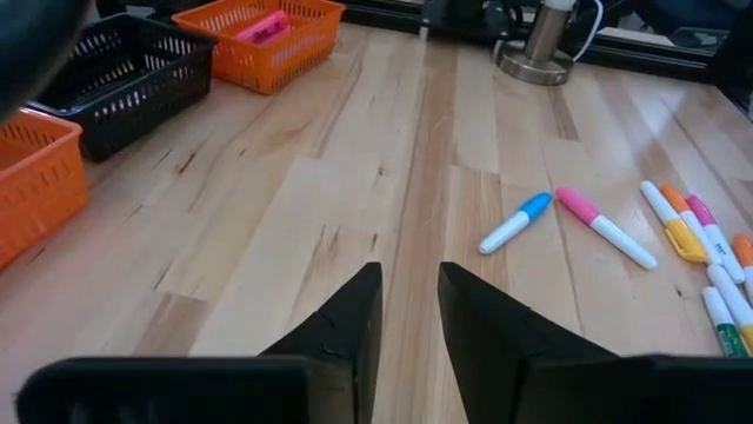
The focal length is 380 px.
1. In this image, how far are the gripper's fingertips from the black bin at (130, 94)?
284 millimeters.
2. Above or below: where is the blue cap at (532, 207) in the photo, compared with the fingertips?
Above.
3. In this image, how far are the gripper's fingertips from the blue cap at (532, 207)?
213 millimeters.
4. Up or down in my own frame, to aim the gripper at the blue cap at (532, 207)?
Down.
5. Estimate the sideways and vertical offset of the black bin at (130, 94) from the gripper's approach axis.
197 millimeters to the left and 44 millimeters up.
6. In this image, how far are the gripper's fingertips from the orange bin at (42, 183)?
238 millimeters.
